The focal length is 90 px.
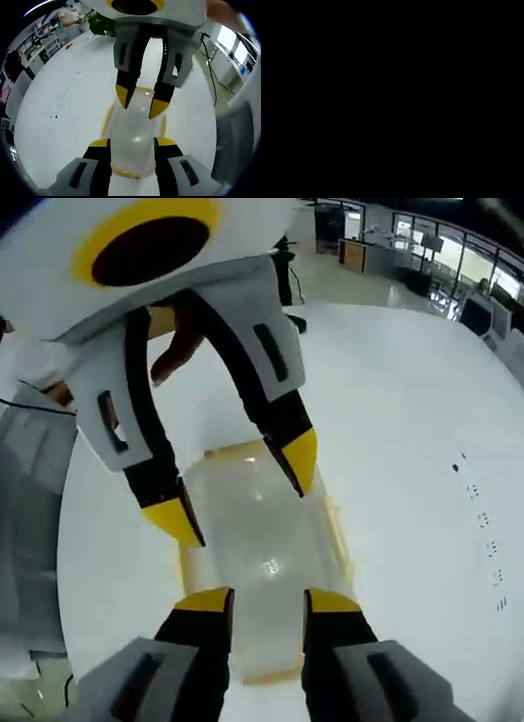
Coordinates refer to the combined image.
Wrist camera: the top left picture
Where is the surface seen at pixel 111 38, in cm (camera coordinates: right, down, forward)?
(-15.0, -44.0, 50.9)

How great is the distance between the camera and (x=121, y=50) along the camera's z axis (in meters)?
0.092

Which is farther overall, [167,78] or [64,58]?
[64,58]

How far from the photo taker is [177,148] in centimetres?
7.0

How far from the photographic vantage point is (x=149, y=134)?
0.205 metres

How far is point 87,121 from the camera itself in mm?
216

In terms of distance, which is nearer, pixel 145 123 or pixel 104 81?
pixel 145 123

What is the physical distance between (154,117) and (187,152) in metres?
0.182

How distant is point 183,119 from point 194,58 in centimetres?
47.6

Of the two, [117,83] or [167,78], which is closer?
[167,78]

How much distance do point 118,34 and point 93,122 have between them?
216 mm

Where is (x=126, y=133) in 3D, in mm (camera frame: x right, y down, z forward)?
(-15, 88, 205)

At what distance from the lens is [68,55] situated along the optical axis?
1.388 feet

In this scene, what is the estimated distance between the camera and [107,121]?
219 mm

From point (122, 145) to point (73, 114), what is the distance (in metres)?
0.177

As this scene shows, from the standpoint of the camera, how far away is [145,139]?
198 mm

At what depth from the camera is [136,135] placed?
20.3 centimetres
